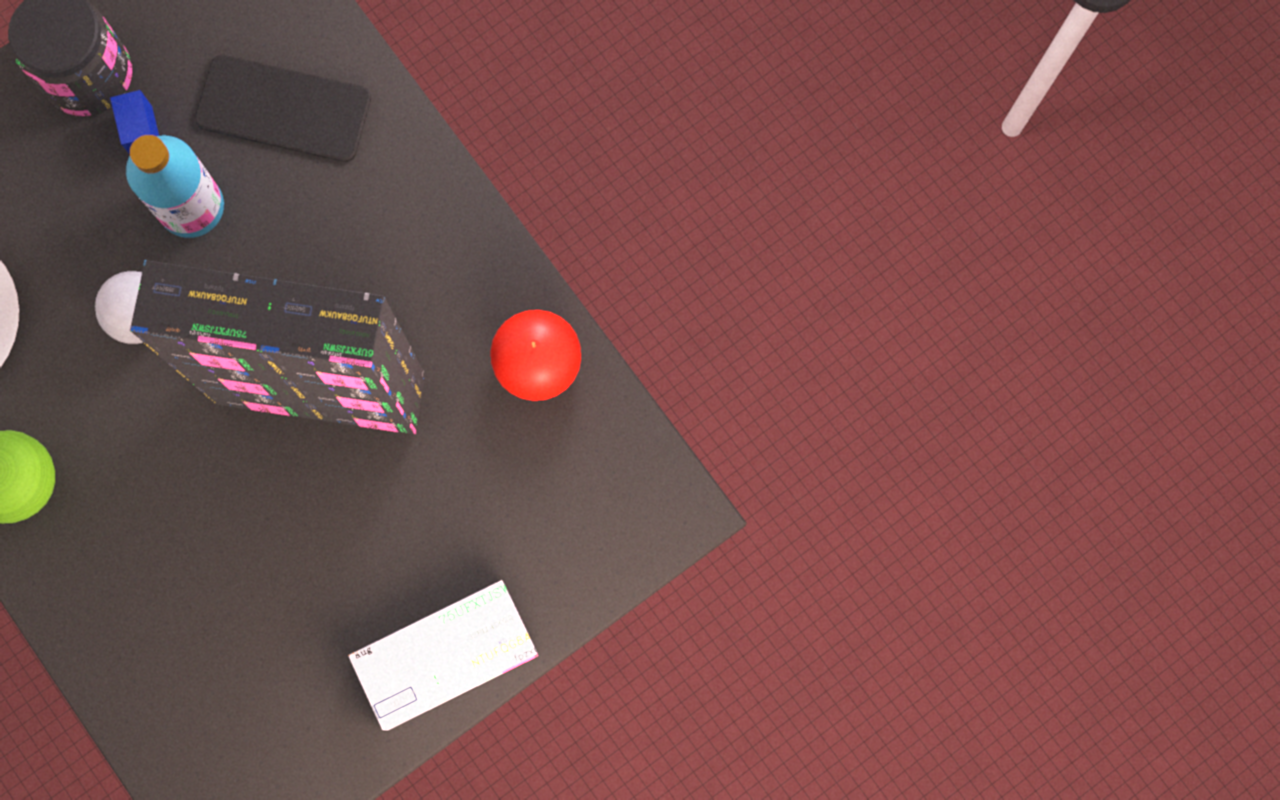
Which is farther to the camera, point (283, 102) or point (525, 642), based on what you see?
point (283, 102)

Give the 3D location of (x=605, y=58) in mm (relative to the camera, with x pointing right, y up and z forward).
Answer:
(-48, 478, 2498)

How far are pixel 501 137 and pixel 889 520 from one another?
2.454 feet

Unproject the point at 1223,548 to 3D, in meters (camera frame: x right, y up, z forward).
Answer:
(0.777, -0.198, 2.375)

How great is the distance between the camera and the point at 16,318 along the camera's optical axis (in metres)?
1.611

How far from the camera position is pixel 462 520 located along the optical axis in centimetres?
159.6

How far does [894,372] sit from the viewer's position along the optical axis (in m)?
2.416

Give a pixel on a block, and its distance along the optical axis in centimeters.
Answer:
(133,117), 162.1 centimeters

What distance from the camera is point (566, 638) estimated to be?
62.10 inches

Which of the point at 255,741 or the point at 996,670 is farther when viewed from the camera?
the point at 996,670

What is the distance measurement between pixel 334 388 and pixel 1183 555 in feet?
4.474

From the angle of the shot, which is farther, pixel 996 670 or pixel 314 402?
pixel 996 670

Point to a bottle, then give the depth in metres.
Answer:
(174, 185), 1.530 metres

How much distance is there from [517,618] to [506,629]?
1.3 centimetres

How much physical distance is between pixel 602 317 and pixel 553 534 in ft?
2.834

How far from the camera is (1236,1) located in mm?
2524

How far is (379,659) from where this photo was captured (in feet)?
5.036

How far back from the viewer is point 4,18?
2499 mm

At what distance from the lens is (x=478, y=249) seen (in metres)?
1.644
